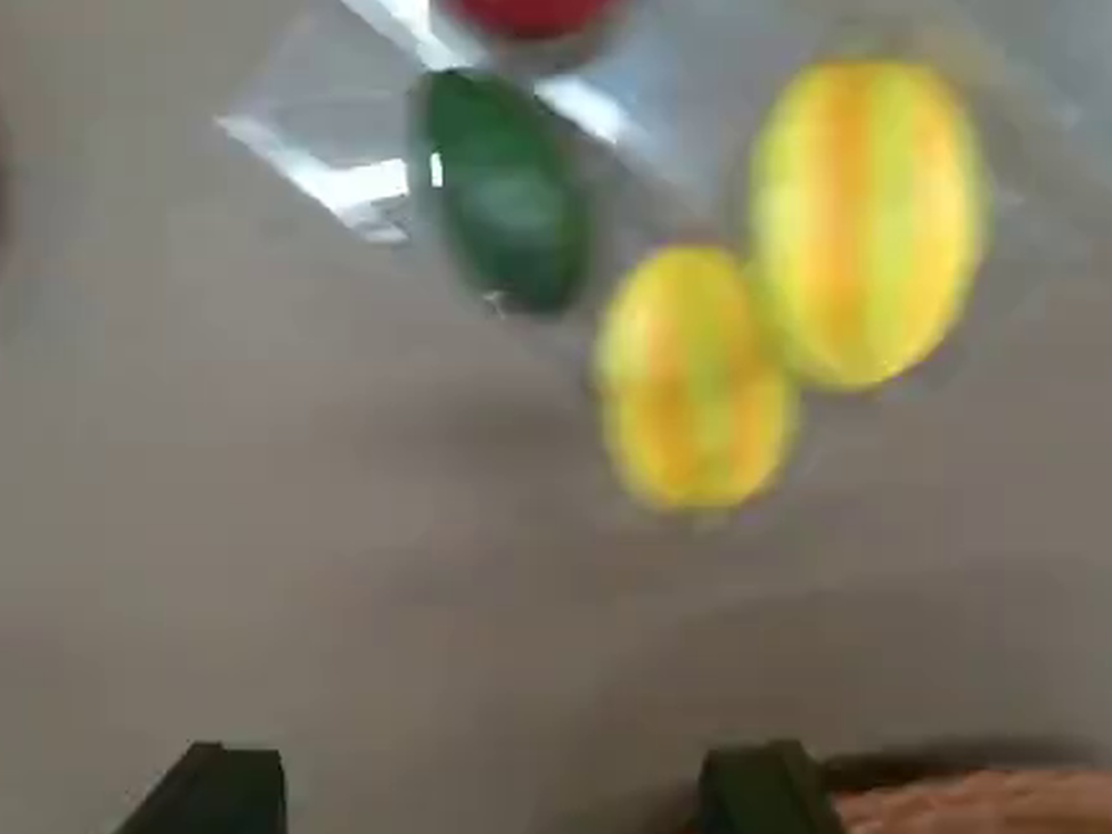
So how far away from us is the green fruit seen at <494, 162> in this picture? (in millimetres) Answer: 356 mm
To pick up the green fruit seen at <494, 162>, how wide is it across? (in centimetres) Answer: 5.4 cm
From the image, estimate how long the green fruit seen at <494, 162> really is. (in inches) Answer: 3.9 in
